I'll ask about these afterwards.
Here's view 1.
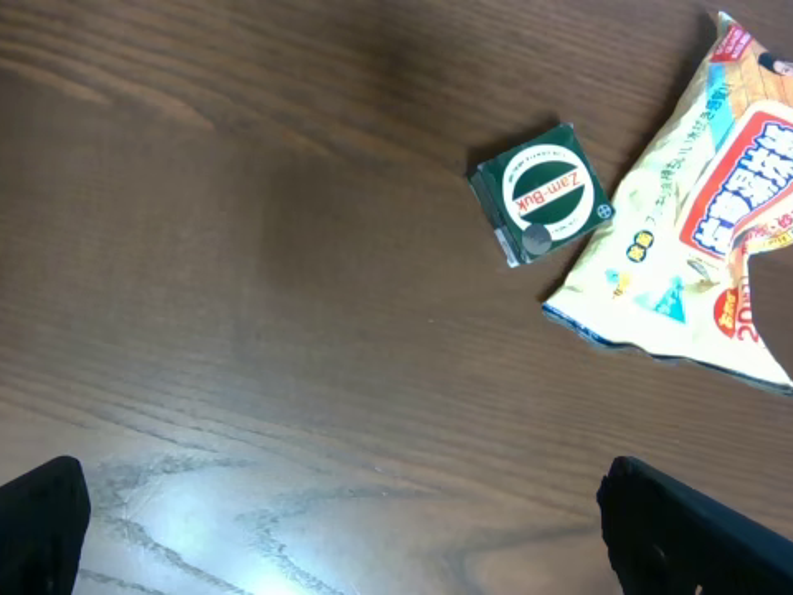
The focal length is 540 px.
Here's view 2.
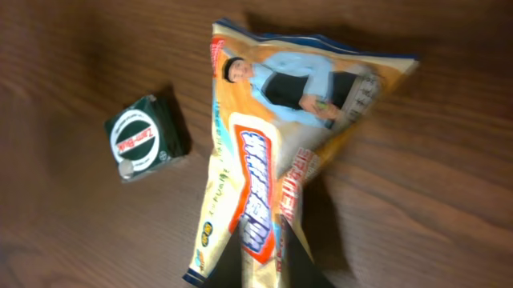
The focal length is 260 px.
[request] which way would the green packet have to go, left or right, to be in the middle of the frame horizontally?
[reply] right
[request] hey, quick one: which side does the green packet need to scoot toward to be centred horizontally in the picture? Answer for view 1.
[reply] left
